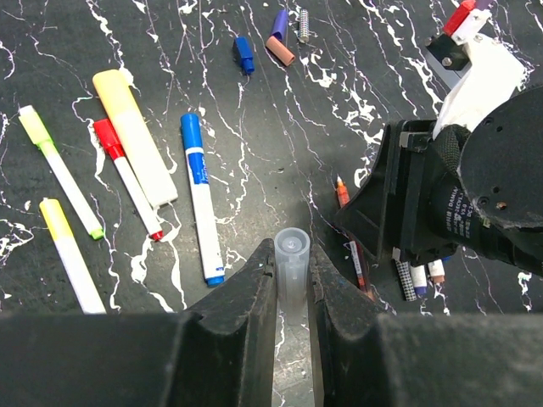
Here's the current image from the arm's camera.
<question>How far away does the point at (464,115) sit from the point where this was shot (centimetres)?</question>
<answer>21.0 cm, roughly.</answer>
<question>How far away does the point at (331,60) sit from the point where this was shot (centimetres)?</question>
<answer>38.9 cm, roughly.</answer>
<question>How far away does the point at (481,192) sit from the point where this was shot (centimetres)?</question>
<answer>13.4 cm, roughly.</answer>
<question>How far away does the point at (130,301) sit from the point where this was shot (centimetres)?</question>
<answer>28.1 cm, roughly.</answer>
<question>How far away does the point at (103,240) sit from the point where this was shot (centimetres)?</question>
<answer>28.8 cm, roughly.</answer>
